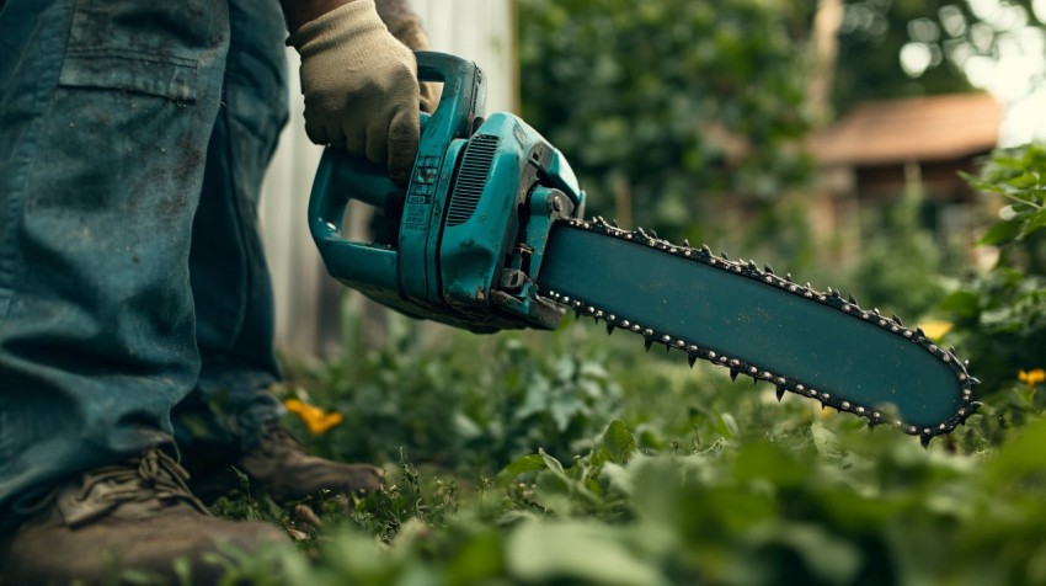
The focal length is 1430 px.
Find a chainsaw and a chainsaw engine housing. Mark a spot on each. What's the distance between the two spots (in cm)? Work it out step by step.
Chainsaw: at (609, 273), depth: about 132.8 cm
Chainsaw engine housing: at (452, 213), depth: about 130.7 cm
Difference in the image plane: about 15.5 cm
Depth difference = 132.8 - 130.7 = 2.1 cm
Straight-line distance = sqrt(difference in the image plane^2 + depth difference^2) = sqrt(15.5^2 + 2.1^2) = 15.6 cm
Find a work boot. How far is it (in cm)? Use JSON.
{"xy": [287, 473], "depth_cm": 143.7}
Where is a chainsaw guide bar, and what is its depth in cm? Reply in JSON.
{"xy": [759, 325], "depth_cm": 127.6}
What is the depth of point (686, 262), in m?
1.297
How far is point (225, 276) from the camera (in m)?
1.470
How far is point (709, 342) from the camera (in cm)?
129.3
